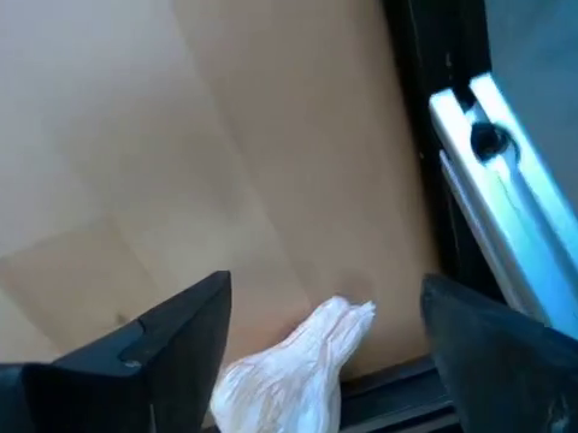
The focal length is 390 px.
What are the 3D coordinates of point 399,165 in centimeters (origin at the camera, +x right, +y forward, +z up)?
(3.9, 13.9, 1.8)

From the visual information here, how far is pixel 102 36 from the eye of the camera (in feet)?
0.36

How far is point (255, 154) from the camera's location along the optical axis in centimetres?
13.0

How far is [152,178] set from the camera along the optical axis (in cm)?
13.0

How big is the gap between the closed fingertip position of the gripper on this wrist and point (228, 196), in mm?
49

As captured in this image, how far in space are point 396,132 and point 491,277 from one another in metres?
0.07

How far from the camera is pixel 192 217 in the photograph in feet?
0.46

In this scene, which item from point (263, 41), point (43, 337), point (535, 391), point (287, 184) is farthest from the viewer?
point (43, 337)

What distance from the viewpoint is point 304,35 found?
11.5 centimetres

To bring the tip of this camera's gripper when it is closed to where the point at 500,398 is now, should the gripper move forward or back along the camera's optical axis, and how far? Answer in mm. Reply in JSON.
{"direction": "back", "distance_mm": 40}

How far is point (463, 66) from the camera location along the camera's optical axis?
11.8cm

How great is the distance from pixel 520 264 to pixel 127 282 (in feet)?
0.44

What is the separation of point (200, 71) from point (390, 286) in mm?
112

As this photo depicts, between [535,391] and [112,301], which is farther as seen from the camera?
[112,301]

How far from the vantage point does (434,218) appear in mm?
151

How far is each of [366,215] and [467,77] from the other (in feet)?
0.19

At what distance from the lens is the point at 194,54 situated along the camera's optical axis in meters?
0.11

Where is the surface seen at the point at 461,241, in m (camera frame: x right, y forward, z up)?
(0.064, 0.144, -0.009)

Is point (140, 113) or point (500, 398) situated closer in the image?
point (500, 398)

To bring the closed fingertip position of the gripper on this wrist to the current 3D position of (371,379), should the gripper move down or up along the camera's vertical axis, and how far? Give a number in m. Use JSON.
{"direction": "down", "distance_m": 0.058}

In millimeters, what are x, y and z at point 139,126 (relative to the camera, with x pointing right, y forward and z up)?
(-47, 121, 28)

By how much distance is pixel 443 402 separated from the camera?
176 mm

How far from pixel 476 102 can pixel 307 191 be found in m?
0.06

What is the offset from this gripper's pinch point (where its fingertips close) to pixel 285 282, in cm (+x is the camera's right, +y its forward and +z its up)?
(-1.1, 4.8, -0.6)

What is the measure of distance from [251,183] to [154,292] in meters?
0.06

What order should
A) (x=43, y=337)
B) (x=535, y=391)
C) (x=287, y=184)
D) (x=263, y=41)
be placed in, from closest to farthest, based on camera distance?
(x=535, y=391)
(x=263, y=41)
(x=287, y=184)
(x=43, y=337)

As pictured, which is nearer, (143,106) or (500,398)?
(500,398)
